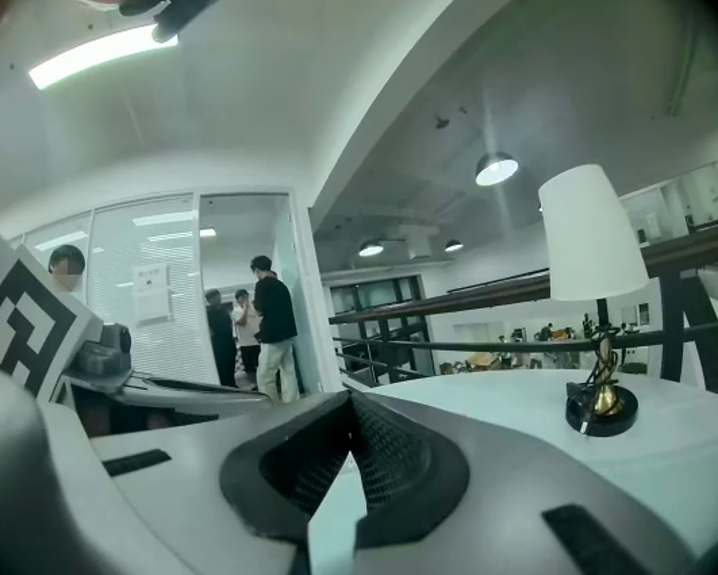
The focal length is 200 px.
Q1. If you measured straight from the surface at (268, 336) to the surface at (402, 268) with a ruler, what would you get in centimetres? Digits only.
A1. 470

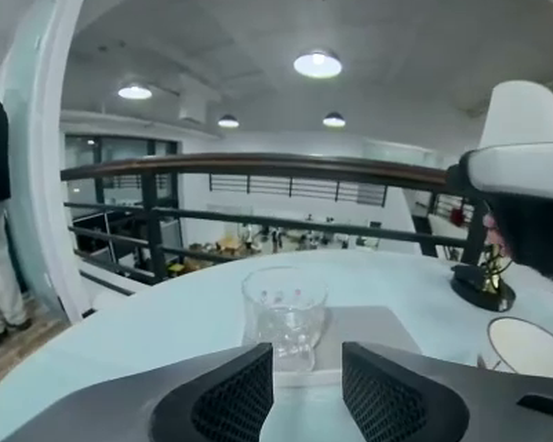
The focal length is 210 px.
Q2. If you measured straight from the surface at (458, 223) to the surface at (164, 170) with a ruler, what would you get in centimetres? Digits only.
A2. 607

